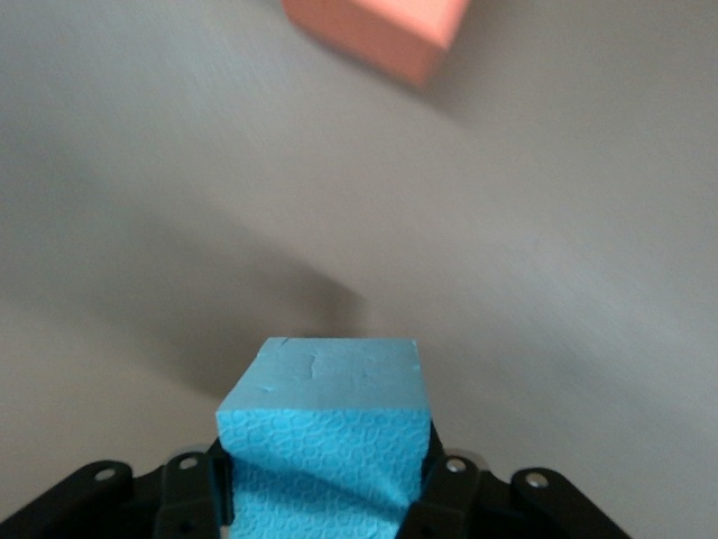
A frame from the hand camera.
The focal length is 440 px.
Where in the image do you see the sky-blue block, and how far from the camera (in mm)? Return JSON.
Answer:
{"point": [325, 427], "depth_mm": 115}
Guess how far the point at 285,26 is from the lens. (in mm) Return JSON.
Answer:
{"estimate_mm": 187}
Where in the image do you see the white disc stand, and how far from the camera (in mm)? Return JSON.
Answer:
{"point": null, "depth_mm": null}
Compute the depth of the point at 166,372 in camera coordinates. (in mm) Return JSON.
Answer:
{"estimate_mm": 215}
